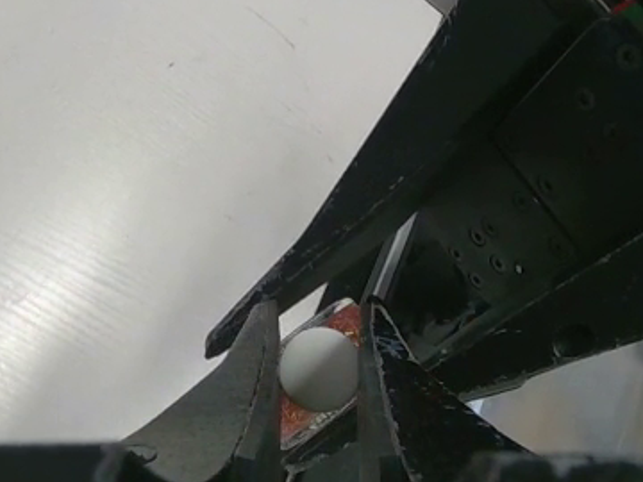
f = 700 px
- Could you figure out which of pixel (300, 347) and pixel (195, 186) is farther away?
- Pixel (195, 186).
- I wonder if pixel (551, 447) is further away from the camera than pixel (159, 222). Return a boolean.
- True
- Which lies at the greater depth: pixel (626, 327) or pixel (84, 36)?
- Pixel (84, 36).
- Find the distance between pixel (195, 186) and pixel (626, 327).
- 15.2 inches.
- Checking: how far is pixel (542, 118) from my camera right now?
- 6.3 inches.
